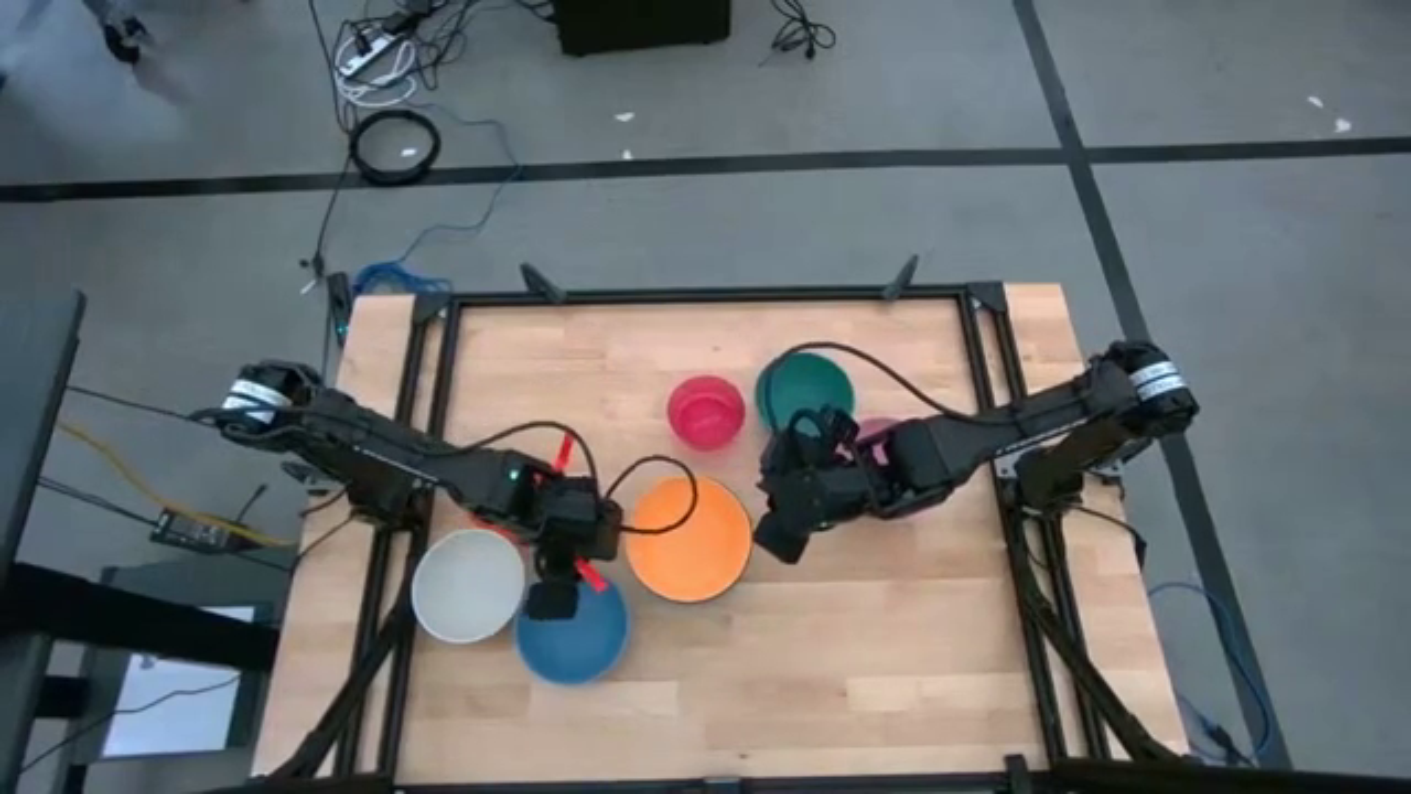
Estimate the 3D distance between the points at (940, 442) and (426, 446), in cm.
50.3
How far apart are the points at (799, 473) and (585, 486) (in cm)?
35.8
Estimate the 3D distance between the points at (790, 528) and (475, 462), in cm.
34.3
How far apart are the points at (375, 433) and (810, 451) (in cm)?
44.0
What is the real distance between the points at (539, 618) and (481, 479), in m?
0.221
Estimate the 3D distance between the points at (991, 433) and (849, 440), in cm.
19.6
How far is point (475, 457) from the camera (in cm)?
73.2
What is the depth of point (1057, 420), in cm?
63.8
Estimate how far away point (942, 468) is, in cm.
63.7
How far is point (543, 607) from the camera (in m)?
0.835
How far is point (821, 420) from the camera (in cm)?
80.5
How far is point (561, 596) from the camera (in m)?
0.838
